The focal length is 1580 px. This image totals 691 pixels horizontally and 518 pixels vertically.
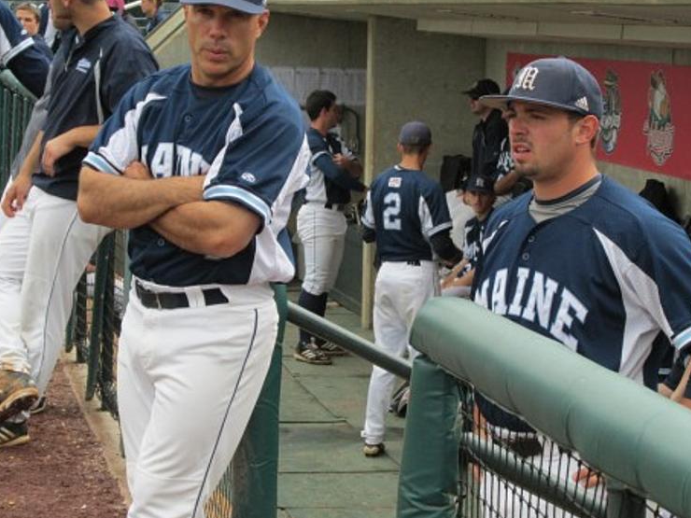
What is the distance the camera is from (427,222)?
320 inches

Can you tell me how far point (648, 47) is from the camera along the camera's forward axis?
9020 millimetres

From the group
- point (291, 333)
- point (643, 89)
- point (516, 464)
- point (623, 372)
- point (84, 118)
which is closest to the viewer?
point (516, 464)

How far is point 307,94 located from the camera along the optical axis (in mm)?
13455

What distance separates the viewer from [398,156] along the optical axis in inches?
463

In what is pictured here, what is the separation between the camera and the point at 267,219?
10.2 ft

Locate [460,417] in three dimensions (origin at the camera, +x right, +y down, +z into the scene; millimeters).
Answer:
(167, 230, 2294)

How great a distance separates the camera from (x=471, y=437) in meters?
2.29

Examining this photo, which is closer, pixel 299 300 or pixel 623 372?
pixel 623 372

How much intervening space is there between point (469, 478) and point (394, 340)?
6020 millimetres

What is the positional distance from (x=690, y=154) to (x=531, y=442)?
21.6 feet

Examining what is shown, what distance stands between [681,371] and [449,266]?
3.74 m

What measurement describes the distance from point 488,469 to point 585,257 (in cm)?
72

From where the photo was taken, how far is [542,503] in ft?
7.44

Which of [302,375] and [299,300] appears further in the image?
[299,300]

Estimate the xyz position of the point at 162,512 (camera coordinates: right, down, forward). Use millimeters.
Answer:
(-369, 511, 3170)

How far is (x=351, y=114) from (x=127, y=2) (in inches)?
219

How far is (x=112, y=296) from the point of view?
5.73 meters

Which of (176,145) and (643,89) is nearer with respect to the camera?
(176,145)

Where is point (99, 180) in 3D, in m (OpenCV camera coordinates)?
(-0.51, -0.16, 3.24)

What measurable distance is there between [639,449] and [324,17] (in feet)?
39.6

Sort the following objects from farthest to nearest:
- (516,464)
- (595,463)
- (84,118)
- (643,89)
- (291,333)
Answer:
(291,333) → (643,89) → (84,118) → (516,464) → (595,463)

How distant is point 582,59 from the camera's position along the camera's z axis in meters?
9.87
